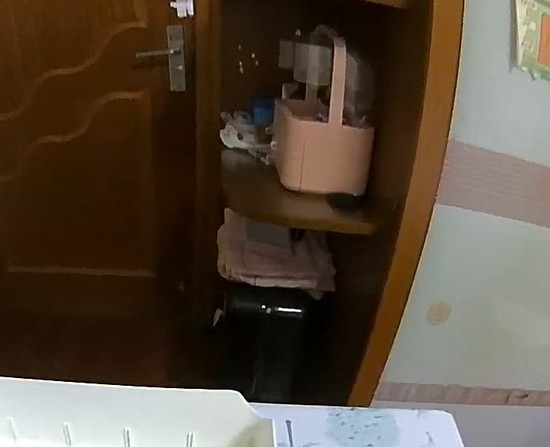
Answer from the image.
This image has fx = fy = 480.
Query: Tell me if the surface at [324, 283] is nearer to the camera than 47cm. Reply YES or NO.
Result: NO.
Query: camera to the surface at [27, 178] longer than camera to the surface at [170, 293]? Reply YES or NO.
Result: NO.
Query: Need depth of the surface at [402, 79] from the camera.
Result: 78cm.
